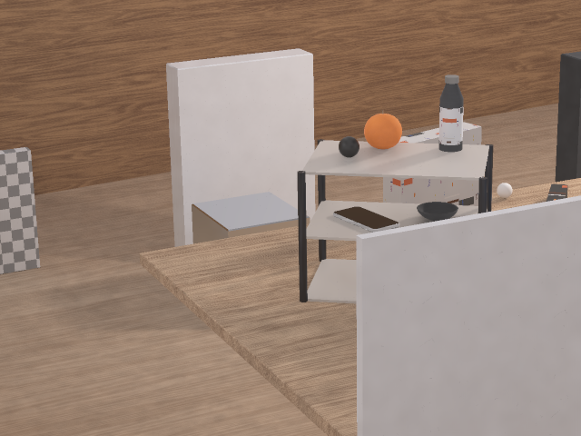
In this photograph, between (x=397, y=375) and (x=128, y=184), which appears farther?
(x=128, y=184)

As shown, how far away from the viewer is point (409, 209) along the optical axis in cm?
302.3

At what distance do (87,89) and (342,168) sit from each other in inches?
141.84

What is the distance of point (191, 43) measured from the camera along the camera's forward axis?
21.205 feet

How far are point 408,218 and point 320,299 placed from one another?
262mm

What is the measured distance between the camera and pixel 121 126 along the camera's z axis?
6.393 m

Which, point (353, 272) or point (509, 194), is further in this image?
point (509, 194)

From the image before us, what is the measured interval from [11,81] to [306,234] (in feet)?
11.479

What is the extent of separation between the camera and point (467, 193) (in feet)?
11.322

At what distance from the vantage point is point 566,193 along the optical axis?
3.528 metres

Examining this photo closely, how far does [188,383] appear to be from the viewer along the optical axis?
4329mm

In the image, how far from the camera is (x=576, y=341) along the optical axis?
93.59 inches

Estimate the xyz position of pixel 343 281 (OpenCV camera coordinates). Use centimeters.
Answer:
(11.6, 13.8, 300.3)

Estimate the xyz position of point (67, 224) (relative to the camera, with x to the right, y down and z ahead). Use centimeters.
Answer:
(-94.9, 2.9, 585.3)

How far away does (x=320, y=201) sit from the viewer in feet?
10.144

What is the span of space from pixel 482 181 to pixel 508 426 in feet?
1.897

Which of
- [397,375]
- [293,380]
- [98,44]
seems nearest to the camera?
[397,375]
